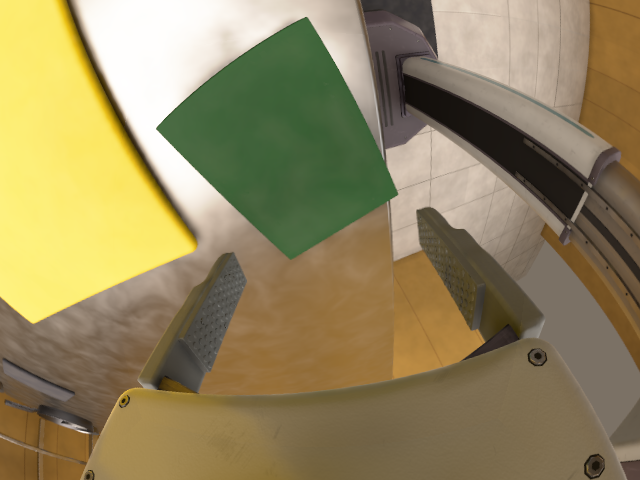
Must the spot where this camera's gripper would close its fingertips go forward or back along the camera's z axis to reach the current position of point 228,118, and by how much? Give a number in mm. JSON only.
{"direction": "back", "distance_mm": 20}

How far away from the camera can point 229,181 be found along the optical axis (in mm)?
152

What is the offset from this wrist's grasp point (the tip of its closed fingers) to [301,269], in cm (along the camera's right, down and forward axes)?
(-2.2, 2.5, 11.9)

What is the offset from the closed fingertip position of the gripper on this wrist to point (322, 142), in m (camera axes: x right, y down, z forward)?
(-0.002, -0.063, 0.004)

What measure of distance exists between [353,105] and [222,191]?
0.095 meters

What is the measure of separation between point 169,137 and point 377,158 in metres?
0.130

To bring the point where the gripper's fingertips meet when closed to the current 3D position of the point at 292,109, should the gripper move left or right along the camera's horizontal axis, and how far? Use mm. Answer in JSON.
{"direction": "left", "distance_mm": 18}

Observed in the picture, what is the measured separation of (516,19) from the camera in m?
0.760

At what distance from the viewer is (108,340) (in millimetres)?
269

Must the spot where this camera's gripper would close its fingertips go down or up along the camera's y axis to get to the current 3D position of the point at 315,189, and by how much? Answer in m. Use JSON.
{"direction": "up", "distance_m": 0.038}

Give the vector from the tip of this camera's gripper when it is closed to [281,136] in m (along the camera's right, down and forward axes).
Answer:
(-0.025, -0.064, -0.004)

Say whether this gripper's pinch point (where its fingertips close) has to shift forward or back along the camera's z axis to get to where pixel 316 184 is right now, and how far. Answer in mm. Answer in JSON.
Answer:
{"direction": "forward", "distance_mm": 24}

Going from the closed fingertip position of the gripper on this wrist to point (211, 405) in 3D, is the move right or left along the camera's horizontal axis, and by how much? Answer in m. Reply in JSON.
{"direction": "left", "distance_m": 0.026}

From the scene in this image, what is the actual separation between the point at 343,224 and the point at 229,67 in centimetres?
13.5

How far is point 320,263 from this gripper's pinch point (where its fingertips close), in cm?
12.1

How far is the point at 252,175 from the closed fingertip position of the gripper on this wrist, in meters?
0.063

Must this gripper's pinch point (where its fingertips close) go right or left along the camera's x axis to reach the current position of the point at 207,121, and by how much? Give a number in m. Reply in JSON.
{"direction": "left", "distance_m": 0.064}

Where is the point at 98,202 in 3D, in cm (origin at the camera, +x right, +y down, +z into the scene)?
(-16.0, -2.7, 14.2)

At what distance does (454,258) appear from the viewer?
9.0cm

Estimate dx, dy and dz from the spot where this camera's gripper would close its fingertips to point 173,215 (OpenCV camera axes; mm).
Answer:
(-111, -23, 27)
